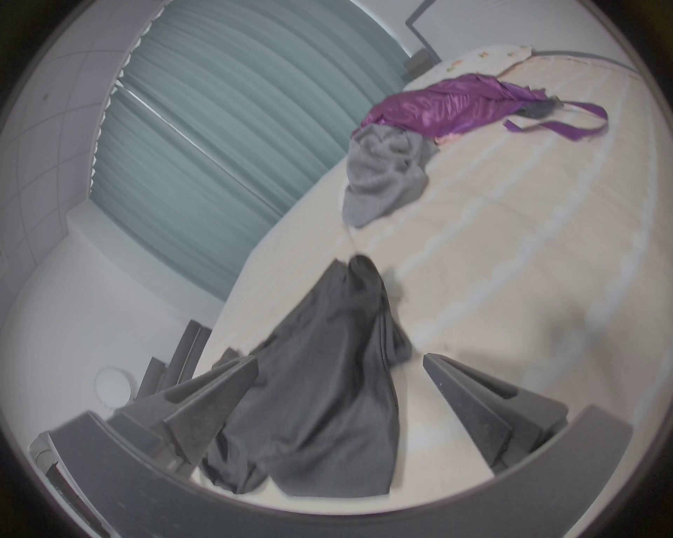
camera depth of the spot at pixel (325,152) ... 126.2 cm
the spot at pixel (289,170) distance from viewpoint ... 133.6 cm
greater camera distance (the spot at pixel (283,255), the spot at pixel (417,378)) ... the spot at pixel (283,255)
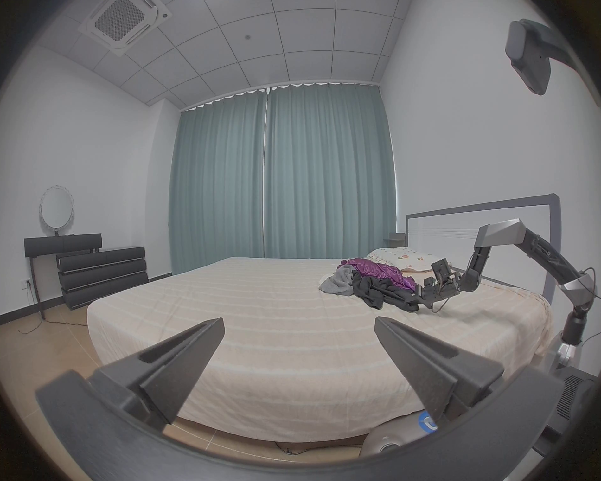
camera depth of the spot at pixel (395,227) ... 190.9 cm
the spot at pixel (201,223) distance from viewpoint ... 210.9 cm
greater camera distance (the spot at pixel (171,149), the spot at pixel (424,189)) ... the spot at pixel (171,149)
